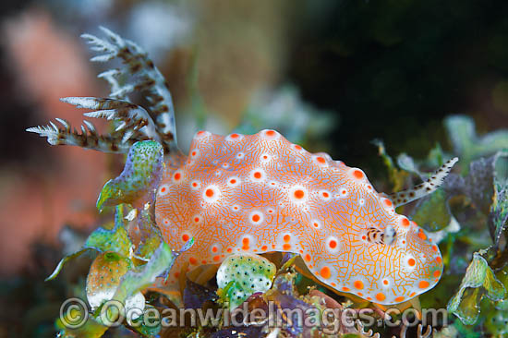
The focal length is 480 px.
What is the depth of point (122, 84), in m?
0.050
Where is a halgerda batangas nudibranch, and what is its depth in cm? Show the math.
Location: (260, 195)
Endpoints: (65, 99), (438, 280)
Size in the image = sqrt((438 - 65)**2 + (280 - 99)**2) = 415 px
Real size ~ 3.4 cm
Depth = focal length * real size / size in the image = 480 * 3.4 / 415 = 3.9 cm
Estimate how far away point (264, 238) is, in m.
0.038
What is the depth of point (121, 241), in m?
0.038
